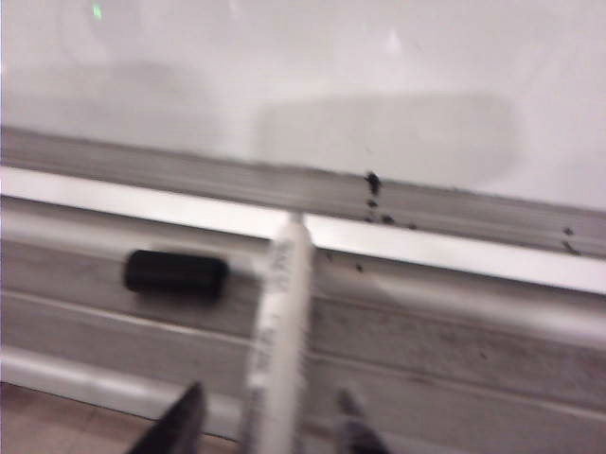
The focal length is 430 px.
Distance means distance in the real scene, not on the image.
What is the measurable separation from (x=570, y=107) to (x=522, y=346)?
74mm

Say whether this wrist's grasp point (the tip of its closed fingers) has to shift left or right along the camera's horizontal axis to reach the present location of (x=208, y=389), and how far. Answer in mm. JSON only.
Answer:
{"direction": "left", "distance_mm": 20}

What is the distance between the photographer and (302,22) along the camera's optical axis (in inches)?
4.46

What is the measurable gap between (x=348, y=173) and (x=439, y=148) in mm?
30

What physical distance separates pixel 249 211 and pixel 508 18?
9.8 centimetres

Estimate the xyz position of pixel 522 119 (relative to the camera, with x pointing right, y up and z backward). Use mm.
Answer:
(58, 29, -118)

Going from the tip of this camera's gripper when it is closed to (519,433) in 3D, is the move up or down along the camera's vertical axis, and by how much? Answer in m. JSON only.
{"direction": "down", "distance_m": 0.019}

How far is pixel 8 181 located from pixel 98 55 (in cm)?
8.0

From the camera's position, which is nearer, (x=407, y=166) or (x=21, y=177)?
(x=407, y=166)

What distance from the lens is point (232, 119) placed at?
139 mm

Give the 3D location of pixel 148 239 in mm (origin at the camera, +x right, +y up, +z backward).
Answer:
(-62, -6, -168)

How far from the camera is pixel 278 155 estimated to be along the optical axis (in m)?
0.144

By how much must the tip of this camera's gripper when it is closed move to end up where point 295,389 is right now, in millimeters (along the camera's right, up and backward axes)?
(6, -3, -11)

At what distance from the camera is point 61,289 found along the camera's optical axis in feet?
0.506

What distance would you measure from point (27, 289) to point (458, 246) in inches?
5.97

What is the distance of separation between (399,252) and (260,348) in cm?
6.3

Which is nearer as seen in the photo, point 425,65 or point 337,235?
point 425,65

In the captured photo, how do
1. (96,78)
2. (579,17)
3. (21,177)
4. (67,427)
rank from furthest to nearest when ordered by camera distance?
1. (21,177)
2. (96,78)
3. (67,427)
4. (579,17)

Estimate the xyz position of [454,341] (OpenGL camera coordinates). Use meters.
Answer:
(0.047, -0.038, -0.139)

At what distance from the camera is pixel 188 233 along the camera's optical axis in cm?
16.7

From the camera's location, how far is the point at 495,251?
5.64 inches

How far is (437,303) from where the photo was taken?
14.8 cm

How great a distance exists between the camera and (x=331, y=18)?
0.364ft

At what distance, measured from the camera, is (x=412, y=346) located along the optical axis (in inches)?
5.42

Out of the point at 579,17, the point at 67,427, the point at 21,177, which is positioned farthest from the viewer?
the point at 21,177

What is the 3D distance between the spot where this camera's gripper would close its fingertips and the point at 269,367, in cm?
1.3

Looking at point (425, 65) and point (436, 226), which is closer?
point (425, 65)
